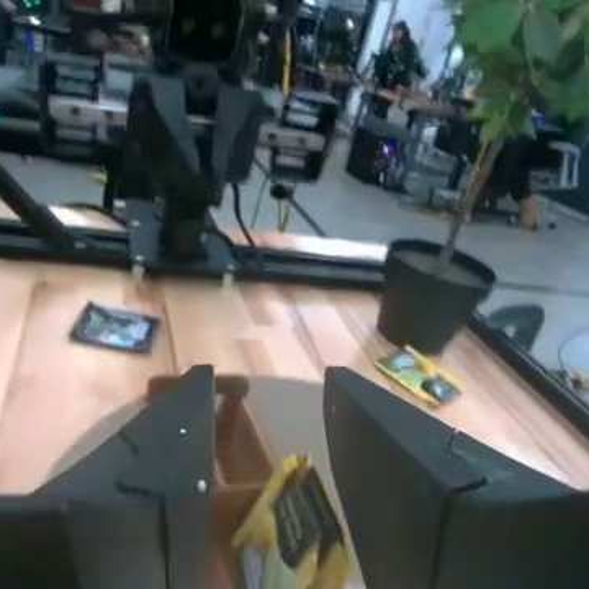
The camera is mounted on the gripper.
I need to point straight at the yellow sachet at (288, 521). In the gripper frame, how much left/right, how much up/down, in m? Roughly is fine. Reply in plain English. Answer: The alignment correction needed for the yellow sachet at (288, 521) in the gripper's frame is 0.02 meters right and 0.15 meters down.
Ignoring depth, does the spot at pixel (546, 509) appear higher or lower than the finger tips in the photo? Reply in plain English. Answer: The spot at pixel (546, 509) is lower in the photo.
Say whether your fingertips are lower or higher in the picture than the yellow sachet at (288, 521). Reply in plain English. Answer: In the picture, the fingertips appear higher than the yellow sachet at (288, 521).
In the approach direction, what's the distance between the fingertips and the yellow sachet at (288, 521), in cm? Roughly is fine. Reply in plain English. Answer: The approach-axis offset between the TCP and the yellow sachet at (288, 521) is 12 centimeters.
